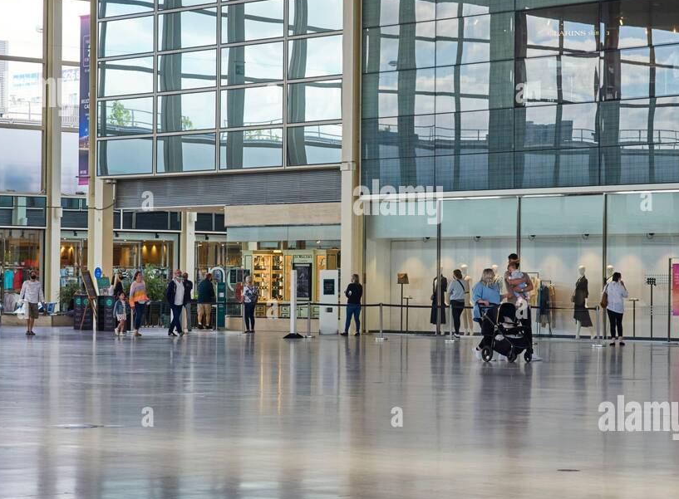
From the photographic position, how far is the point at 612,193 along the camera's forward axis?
3646 cm

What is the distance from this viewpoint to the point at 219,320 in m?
46.4

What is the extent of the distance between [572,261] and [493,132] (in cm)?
415

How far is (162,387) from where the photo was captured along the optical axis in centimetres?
1923

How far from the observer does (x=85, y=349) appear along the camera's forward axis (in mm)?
30821

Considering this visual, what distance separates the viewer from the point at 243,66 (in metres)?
44.2

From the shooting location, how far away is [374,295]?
4150cm

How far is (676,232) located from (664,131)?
8.31 ft

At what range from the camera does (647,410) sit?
15.6 m

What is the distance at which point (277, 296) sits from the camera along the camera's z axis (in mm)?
45595

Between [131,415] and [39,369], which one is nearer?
[131,415]

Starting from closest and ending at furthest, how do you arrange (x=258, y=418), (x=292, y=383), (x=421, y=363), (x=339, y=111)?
(x=258, y=418)
(x=292, y=383)
(x=421, y=363)
(x=339, y=111)

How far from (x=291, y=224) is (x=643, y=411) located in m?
29.1

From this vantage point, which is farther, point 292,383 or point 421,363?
point 421,363

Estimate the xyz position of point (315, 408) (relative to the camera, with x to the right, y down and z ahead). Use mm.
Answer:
(-264, 1758, 15894)

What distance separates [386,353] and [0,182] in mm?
34923

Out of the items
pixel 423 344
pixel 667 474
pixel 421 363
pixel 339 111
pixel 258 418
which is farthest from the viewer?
pixel 339 111

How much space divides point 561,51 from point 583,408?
73.6ft

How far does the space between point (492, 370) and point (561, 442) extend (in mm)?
11454

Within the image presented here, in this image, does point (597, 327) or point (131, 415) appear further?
point (597, 327)

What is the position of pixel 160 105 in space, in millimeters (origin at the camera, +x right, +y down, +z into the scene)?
(-5734, -4646, 46495)

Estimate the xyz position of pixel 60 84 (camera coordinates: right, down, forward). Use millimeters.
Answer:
(-11402, -6761, 59317)

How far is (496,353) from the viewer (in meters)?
29.7
